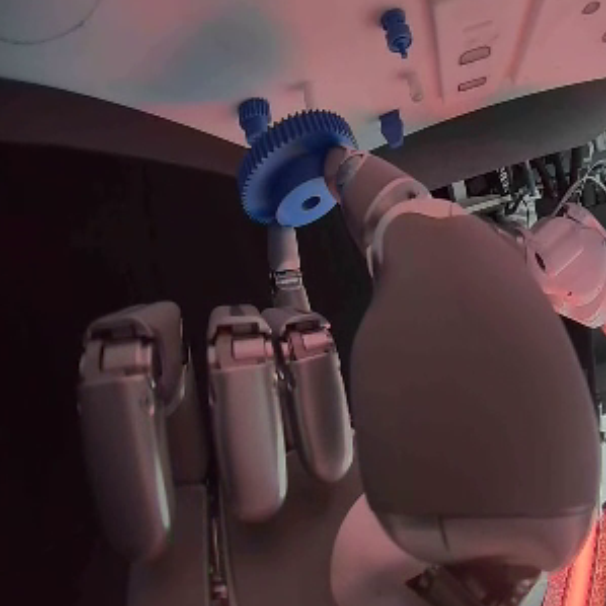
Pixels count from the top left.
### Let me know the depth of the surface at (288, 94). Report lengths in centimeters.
16.7 centimeters

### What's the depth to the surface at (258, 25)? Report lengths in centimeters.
10.7 centimeters

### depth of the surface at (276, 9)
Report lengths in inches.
3.9 inches

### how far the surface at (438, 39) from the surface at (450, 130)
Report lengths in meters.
0.189 meters

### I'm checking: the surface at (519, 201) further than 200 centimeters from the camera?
no

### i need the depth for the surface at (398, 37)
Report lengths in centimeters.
11.0 centimeters

